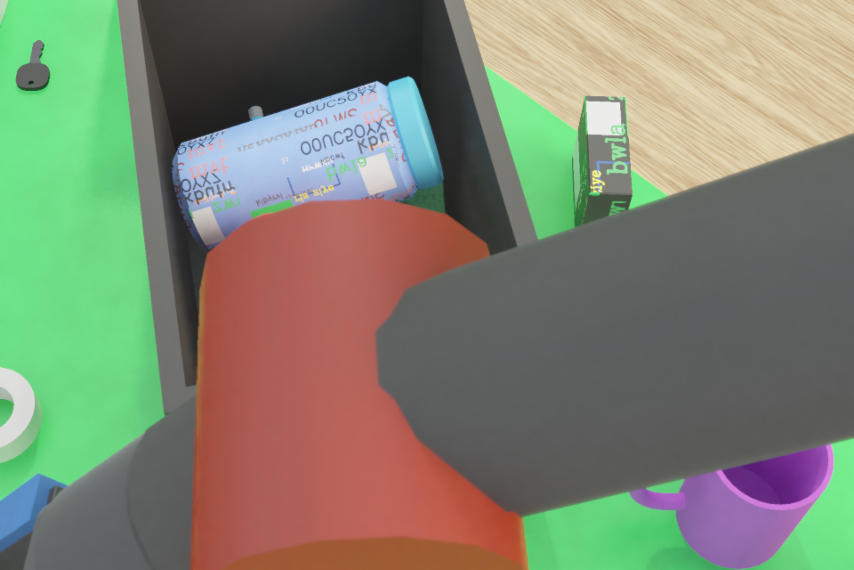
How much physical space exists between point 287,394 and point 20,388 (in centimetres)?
46.8

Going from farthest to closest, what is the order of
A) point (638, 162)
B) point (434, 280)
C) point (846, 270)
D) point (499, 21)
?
1. point (499, 21)
2. point (638, 162)
3. point (434, 280)
4. point (846, 270)

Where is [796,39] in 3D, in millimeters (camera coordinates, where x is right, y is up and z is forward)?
(625, 415, 2111)

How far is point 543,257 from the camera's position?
0.340m

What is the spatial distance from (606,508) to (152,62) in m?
0.392

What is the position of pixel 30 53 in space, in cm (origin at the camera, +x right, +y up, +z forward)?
(-29.5, 17.2, 93.0)

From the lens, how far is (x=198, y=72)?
2.690 feet

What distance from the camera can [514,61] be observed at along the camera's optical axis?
2070mm

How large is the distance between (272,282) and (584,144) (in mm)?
489

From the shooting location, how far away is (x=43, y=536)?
17.43 inches

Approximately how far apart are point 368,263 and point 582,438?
0.085 m

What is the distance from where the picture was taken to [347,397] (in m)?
0.343

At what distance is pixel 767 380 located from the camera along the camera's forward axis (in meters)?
0.303

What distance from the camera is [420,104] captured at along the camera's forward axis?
713mm

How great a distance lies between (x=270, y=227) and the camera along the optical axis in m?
0.378

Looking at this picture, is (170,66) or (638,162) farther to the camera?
(638,162)

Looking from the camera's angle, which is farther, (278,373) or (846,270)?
(278,373)
